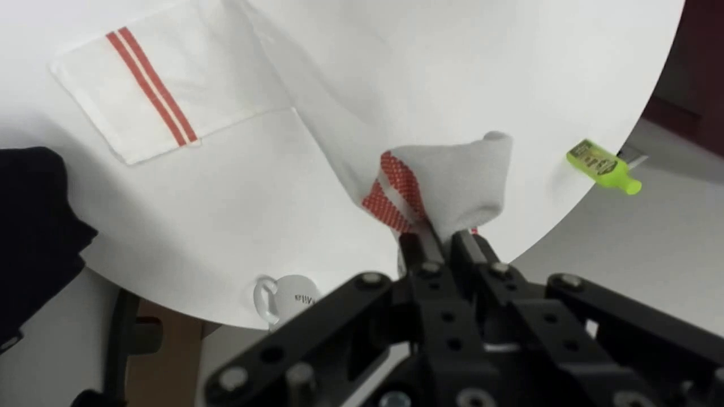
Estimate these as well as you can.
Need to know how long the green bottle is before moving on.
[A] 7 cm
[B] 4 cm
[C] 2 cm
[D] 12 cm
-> D
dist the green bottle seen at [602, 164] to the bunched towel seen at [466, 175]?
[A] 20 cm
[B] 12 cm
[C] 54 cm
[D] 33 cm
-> C
